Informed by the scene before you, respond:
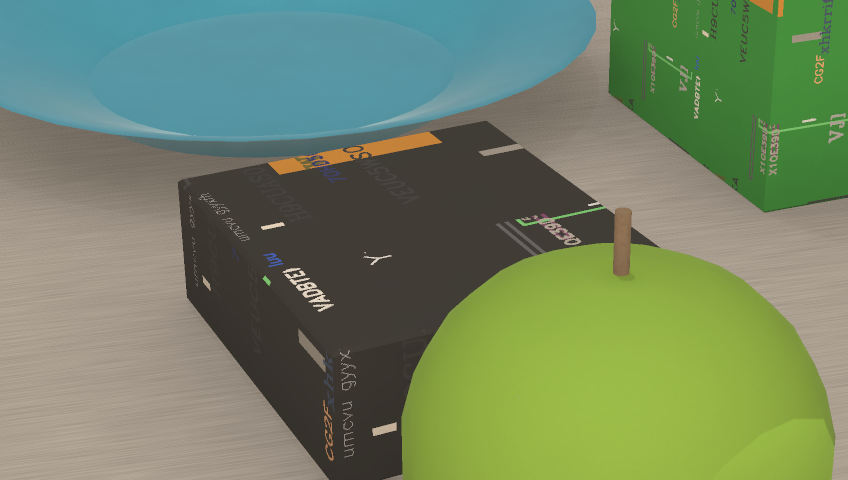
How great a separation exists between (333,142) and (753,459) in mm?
228

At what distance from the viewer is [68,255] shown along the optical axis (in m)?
0.42

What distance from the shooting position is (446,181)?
1.269 feet

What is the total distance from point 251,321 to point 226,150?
11.5 centimetres

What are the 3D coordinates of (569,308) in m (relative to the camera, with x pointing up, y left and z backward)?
(-0.010, -0.021, -0.267)

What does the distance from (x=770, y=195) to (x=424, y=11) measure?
157mm

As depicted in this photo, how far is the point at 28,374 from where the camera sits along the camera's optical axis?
0.38 m

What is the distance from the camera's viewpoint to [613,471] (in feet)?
0.83

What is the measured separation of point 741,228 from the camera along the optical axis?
1.418 ft

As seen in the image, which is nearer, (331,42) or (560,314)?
(560,314)

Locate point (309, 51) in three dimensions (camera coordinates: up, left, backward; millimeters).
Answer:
(55, 34, -536)

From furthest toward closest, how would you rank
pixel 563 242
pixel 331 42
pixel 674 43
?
pixel 331 42 → pixel 674 43 → pixel 563 242

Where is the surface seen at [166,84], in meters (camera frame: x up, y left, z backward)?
(0.044, 0.072, -0.513)

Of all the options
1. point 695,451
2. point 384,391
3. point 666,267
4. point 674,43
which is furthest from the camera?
point 674,43

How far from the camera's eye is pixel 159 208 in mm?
447

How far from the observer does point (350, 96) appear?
19.79 inches

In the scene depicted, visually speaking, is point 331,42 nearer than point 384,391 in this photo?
No

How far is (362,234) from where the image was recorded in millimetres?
364

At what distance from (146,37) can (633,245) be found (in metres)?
0.29

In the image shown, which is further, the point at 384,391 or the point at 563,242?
the point at 563,242

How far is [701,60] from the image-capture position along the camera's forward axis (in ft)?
1.50

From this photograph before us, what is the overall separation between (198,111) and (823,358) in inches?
7.68

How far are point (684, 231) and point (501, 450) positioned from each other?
18.1 centimetres
